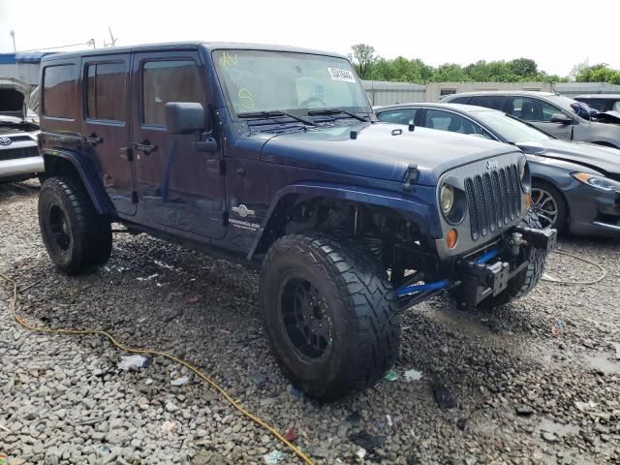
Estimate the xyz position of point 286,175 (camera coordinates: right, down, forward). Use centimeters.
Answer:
(-14, -33, 302)

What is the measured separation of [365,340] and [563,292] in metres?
2.80

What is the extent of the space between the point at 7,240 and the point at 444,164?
5652mm

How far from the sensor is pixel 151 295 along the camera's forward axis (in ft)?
14.7

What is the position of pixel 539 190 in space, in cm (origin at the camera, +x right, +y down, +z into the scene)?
(266, -49, 596)

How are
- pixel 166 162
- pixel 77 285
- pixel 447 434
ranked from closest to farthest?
1. pixel 447 434
2. pixel 166 162
3. pixel 77 285

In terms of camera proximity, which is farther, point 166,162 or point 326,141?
point 166,162

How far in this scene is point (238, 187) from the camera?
332 centimetres

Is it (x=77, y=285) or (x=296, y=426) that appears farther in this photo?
(x=77, y=285)

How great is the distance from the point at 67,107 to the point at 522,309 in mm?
4377

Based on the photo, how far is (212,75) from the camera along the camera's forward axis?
334 centimetres

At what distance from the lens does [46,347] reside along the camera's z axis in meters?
3.61

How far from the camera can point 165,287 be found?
4672mm

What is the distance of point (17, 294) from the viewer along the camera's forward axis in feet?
14.9

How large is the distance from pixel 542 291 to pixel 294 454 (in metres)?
3.03

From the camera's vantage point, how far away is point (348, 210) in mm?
3012

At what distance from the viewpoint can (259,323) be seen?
12.9 feet

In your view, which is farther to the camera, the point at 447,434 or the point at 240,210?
the point at 240,210

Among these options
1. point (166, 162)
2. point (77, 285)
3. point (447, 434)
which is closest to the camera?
point (447, 434)

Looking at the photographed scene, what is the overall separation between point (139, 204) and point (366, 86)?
18.6 m

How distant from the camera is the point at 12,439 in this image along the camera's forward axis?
2.67m

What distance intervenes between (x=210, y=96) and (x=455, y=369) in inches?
93.6

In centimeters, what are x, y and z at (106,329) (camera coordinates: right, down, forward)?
(-154, 73, 387)
